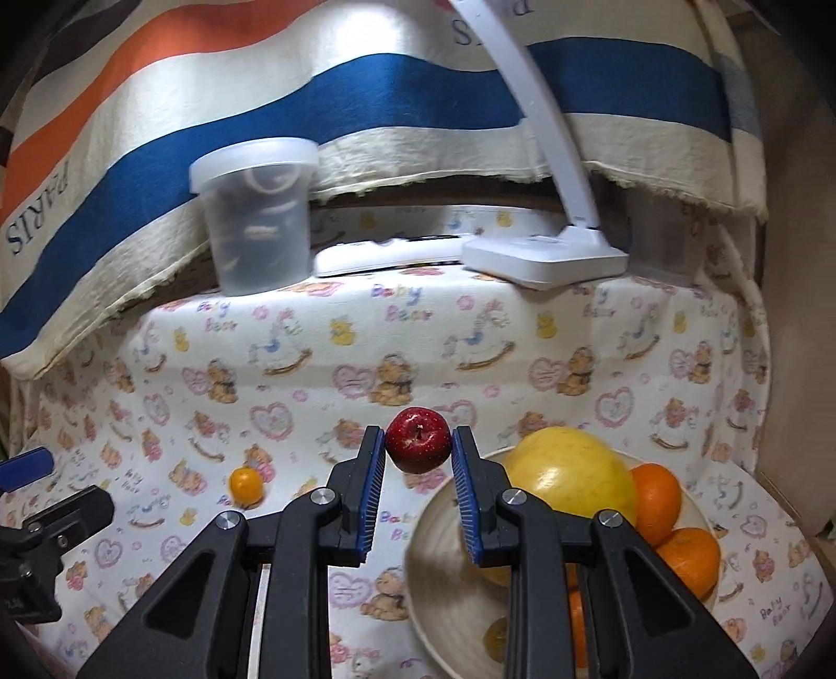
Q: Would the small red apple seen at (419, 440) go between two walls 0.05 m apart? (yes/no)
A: yes
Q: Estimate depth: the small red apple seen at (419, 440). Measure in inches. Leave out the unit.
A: 4.6
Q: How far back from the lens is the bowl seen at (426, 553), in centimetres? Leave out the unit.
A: 15.5
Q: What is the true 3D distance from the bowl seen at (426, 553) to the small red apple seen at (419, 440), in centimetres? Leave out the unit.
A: 9.0
